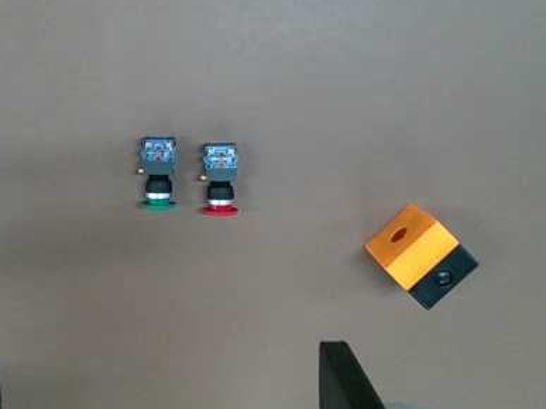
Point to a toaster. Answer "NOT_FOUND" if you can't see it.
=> NOT_FOUND
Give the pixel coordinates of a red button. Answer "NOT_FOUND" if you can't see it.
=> (222, 184)
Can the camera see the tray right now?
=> No
